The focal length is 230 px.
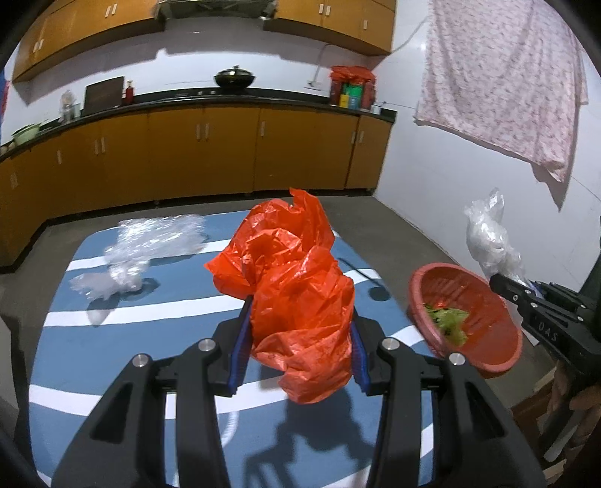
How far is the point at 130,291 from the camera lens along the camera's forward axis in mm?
260

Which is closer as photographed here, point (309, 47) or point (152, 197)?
point (152, 197)

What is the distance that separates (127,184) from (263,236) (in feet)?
5.516

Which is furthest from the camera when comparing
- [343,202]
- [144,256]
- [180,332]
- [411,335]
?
[343,202]

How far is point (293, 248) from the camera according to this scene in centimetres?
11.0

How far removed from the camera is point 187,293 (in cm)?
28.5

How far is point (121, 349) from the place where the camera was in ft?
0.627

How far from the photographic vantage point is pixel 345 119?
61.98 inches

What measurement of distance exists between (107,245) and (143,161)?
1.238m

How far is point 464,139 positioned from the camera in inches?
44.46

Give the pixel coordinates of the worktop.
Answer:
(112, 356)

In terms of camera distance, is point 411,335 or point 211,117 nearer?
point 411,335

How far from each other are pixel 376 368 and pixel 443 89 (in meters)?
1.886

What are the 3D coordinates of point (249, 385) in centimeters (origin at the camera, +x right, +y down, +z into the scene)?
(-5.1, 14.1, 19.9)

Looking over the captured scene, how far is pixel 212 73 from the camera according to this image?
143.0cm

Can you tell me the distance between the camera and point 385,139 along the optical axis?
1.802m

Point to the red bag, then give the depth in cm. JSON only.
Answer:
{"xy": [293, 285], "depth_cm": 9.5}

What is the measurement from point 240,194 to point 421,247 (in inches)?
55.67

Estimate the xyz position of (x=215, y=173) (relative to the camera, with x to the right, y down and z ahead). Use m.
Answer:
(-0.583, -0.504, 1.480)
